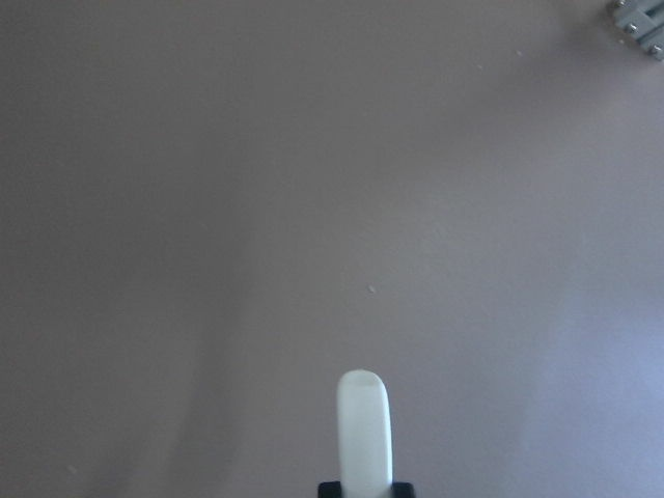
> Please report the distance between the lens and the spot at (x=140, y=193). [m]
0.254 metres.
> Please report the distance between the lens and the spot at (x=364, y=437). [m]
0.149 metres.
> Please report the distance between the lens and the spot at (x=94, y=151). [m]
0.249 metres.
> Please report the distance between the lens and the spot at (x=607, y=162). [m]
0.398 metres.
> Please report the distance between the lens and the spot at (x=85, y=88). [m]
0.254 metres.
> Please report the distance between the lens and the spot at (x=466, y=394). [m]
0.302 metres.
